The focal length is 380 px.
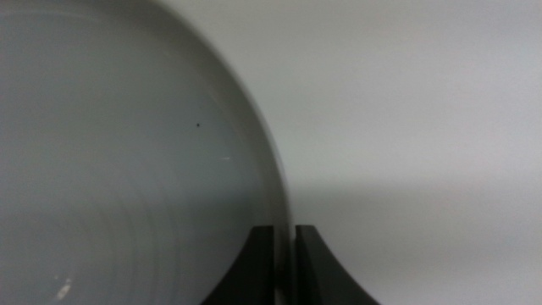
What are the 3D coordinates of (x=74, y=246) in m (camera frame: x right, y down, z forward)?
(-0.068, 0.033, 0.132)

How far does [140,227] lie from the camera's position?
0.13 m

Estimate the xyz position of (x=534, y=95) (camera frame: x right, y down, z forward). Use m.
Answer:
(0.090, -0.019, 0.131)

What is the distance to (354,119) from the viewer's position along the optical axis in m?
0.13

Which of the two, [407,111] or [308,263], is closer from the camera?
[308,263]

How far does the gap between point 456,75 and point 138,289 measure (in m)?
0.13

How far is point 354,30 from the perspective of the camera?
134 millimetres

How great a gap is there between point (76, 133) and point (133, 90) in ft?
0.08

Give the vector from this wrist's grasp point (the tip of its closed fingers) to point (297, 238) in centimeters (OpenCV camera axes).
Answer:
(0.1, -0.8, -1.4)

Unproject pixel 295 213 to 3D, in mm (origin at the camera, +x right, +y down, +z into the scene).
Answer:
(8, 21, 131)

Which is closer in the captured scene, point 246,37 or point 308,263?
point 308,263

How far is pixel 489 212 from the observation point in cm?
12.8

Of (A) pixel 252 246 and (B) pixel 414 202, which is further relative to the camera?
(B) pixel 414 202

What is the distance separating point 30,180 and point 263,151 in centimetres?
8.0

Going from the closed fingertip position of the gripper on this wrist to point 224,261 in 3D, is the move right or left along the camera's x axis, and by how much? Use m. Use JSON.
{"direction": "left", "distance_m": 0.023}

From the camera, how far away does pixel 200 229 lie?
0.13 meters

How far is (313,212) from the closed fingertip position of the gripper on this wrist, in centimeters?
1.8

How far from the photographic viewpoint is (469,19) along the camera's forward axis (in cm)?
13.3

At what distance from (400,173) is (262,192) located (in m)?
0.05

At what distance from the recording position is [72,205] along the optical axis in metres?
0.13

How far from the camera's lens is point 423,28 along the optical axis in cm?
13.4

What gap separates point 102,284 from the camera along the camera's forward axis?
0.13 meters

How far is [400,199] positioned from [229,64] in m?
0.07
